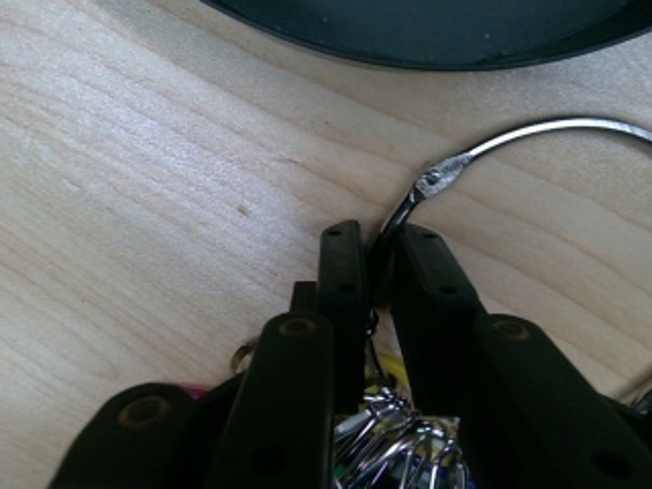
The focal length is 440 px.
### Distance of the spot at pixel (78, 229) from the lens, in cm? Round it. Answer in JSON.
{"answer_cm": 11}

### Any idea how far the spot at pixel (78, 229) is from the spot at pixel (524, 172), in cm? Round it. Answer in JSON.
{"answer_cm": 11}

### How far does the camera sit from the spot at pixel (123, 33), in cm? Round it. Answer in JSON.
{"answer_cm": 9}

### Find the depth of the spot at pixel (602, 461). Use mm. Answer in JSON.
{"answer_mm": 47}

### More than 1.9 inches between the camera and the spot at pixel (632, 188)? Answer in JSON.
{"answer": true}

